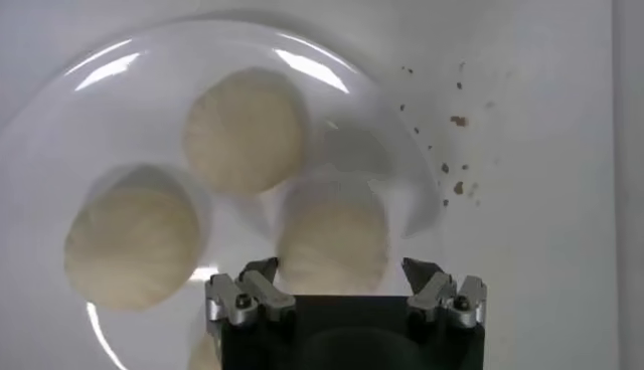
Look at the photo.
Is it the case that point (251, 153) is closer to the camera than point (517, 253)?
Answer:
Yes
0.3 m: is the plate @ (59, 121) farther than that from the camera?
Answer:
No
How far away from the viewer does point (210, 155) sit in metres? No need to be exact.
Answer:
0.23
How far away does point (453, 185) sit from the point where this was shot in metres? No need to be exact.
Answer:
0.26
Give the 3D distance separating point (251, 153) and the plate @ (59, 121). Give it in metres. No need to be exact.
Answer:
0.13
Along the viewing direction, how far away is point (549, 245) in metres? No need to be exact.
Answer:
0.27
Range to point (186, 116) in metres? No need to be exact.
Answer:
0.23
Point (549, 245) to point (256, 205), how far in metres? No need to be exact.
Answer:
0.24
